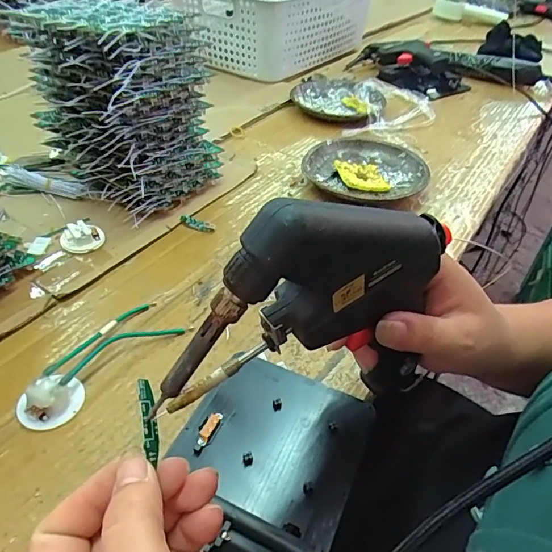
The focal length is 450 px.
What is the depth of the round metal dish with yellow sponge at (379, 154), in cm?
55.9
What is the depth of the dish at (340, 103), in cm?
73.6
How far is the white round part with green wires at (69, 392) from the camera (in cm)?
33.7
